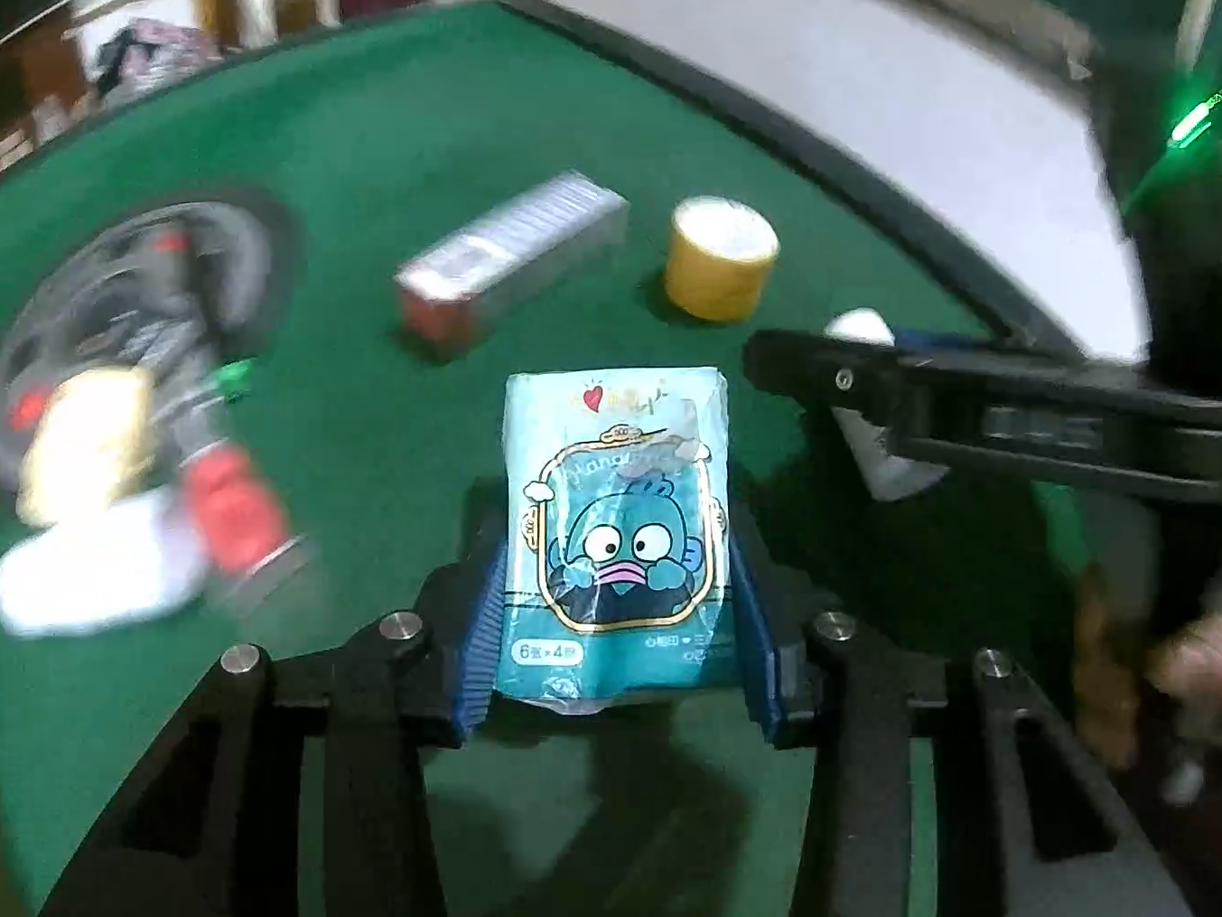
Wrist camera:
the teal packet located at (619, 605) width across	4.3 cm
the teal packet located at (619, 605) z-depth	9.9 cm
